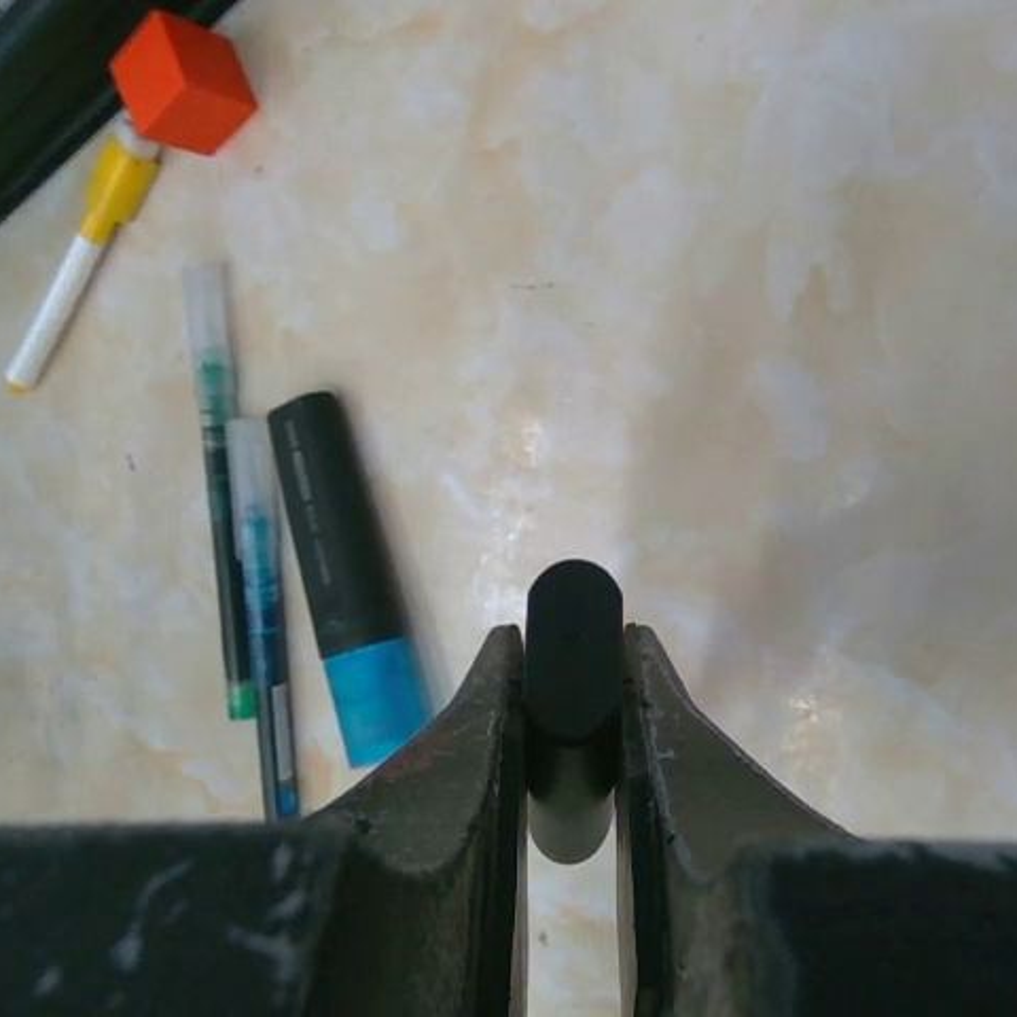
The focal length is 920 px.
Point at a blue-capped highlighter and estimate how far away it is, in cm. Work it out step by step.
Position in the image: (333, 524)
Endpoints: (305, 588), (391, 566)
Span in the image = sqrt((391 - 305)**2 + (588 - 566)**2) = 89 px
Real span ~ 2.5 cm
Distance from the camera = focal length * real span / span in the image = 920 * 2.5 / 89 = 25.8 cm
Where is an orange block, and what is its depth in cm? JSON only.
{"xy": [179, 73], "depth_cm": 25.0}
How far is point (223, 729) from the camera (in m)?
0.304
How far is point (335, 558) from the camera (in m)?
0.253
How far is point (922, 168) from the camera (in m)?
0.187
